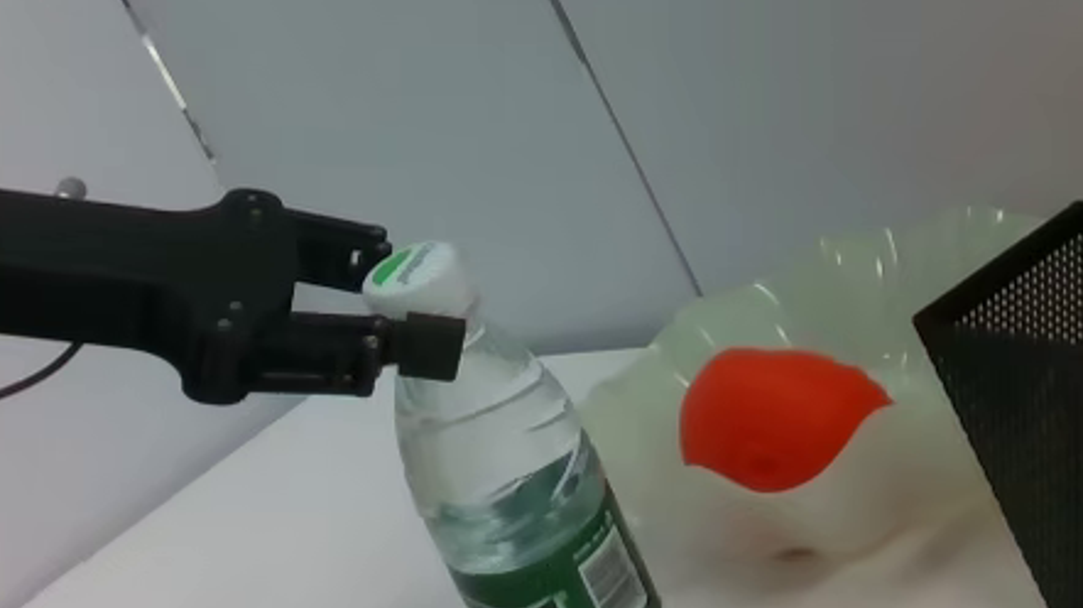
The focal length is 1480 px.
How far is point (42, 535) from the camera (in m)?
0.977
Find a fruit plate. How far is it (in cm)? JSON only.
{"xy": [844, 305], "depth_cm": 67.8}
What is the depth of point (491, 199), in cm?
91.4
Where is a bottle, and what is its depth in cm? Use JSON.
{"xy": [513, 496], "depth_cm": 47.4}
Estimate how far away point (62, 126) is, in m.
1.036
